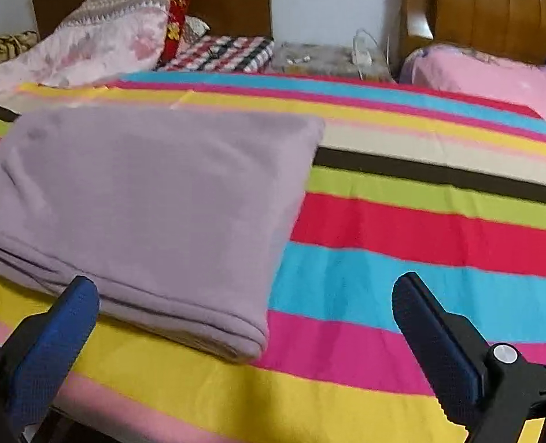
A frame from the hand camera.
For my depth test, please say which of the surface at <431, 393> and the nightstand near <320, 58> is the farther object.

the nightstand near <320, 58>

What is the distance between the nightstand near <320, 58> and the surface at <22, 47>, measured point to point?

172.2cm

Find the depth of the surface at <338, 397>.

17.9cm

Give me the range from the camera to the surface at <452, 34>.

123.8cm

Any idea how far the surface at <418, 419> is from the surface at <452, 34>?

155.4cm

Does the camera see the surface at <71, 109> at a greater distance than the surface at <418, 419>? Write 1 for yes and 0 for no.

1

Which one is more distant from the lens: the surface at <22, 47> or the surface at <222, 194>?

the surface at <22, 47>

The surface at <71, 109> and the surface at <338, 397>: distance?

37.2cm

